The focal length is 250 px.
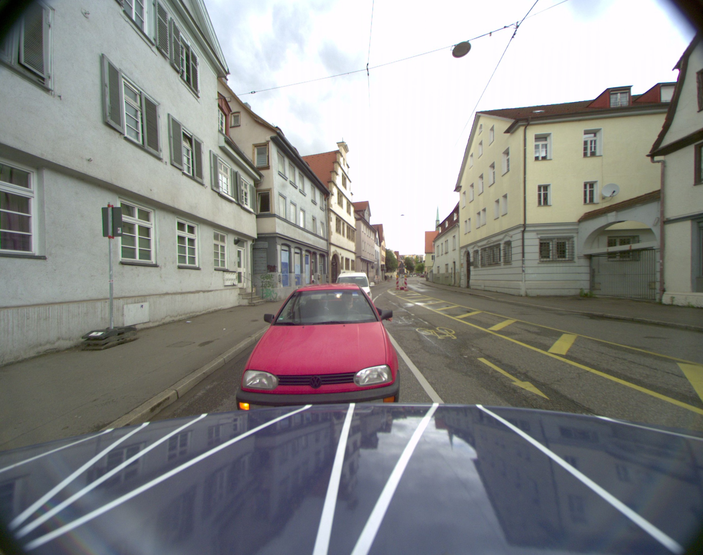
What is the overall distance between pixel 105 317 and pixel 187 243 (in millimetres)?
3961

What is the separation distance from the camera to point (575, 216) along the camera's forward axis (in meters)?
15.0

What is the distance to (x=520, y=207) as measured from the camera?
15553 mm

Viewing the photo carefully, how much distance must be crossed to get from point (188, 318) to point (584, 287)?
2064 cm

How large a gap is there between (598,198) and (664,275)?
6.52 metres

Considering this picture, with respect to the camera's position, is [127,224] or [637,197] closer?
[127,224]

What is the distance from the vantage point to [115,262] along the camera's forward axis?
6.02m

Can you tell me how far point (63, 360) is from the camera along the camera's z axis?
4742 mm

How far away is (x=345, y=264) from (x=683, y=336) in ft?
82.2

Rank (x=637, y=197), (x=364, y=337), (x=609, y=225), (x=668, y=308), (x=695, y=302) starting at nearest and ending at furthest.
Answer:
(x=364, y=337)
(x=695, y=302)
(x=668, y=308)
(x=609, y=225)
(x=637, y=197)

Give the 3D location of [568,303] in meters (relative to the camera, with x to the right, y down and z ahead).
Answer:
(11.03, 1.21, 12.61)

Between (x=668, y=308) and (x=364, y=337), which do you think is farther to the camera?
(x=668, y=308)

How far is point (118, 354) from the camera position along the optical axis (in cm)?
511

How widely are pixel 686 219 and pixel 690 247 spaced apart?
112 cm

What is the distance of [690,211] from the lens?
31.7ft

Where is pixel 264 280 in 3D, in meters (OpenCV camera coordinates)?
(-5.11, 0.00, 14.35)

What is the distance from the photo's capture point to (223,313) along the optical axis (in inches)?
403

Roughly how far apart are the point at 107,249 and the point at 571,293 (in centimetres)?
2133

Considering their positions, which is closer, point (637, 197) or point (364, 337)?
point (364, 337)

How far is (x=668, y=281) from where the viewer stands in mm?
10416

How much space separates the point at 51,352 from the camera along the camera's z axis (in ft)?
15.2

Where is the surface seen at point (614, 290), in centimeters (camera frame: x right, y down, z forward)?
(1582, 61, 1495)

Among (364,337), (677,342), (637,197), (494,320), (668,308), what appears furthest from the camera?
(637,197)
